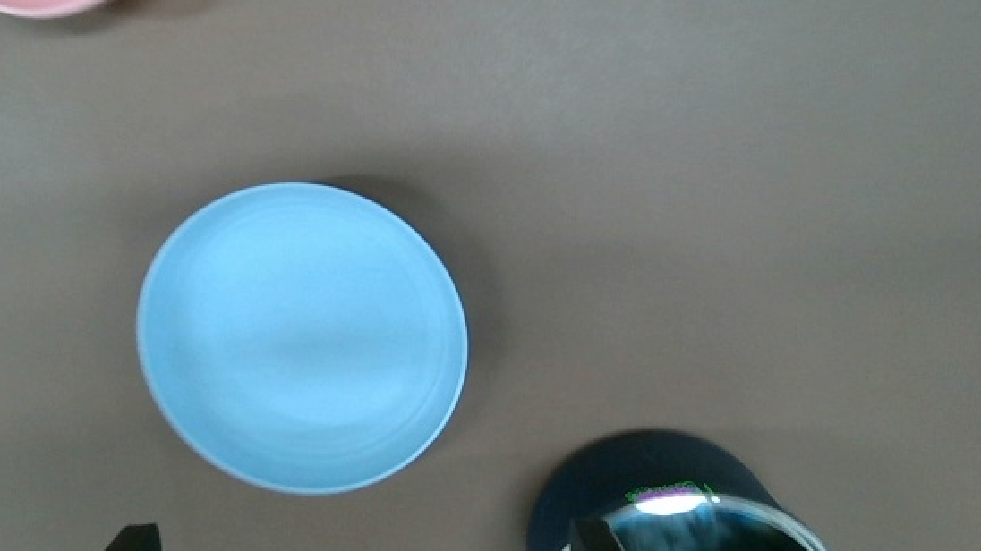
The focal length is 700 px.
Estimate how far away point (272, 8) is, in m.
0.40
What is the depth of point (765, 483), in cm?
44.0
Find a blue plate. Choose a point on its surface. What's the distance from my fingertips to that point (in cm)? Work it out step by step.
Where the fingertips would meet: at (367, 534), depth ≈ 16.4 cm
Blue plate: at (303, 331), depth ≈ 43.8 cm
Ahead = object depth - fingertip depth = 43.8 - 16.4 = 27.4 cm
Right of the fingertips ≈ -5.8 cm
Down from the fingertips ≈ -2.8 cm
Distance = sqrt(ahead^2 + right^2 + down^2) = sqrt(27.4^2 + (-5.8)^2 + (-2.8)^2) = 28.1 cm
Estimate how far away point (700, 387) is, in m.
0.43
